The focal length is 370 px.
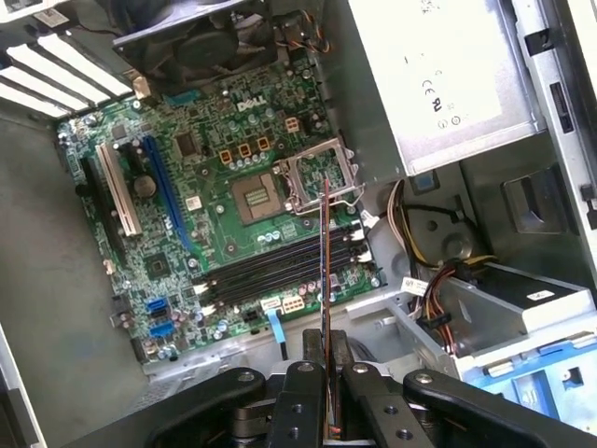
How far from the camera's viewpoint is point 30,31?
21.3 cm

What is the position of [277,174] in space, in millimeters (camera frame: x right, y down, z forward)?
(-20, -50, 343)

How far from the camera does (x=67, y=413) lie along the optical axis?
0.252 m

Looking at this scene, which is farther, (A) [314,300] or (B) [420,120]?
(A) [314,300]

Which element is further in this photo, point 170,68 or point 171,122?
point 171,122

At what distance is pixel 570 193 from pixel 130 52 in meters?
0.258

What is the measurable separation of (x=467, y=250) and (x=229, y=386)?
31.5 cm

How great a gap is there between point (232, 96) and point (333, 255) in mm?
174

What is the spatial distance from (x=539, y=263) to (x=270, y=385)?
23.3cm

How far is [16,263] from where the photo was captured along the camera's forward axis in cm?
25.3

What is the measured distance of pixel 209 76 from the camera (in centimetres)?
28.0

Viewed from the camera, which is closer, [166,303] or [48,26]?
[48,26]

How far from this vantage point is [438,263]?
1.066ft

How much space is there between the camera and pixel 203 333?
1.154 feet

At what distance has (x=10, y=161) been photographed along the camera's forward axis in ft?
0.919

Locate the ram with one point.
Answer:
[324, 272]

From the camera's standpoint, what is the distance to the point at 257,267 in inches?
13.54

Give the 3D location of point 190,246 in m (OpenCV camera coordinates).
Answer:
(-0.102, 0.018, 0.347)
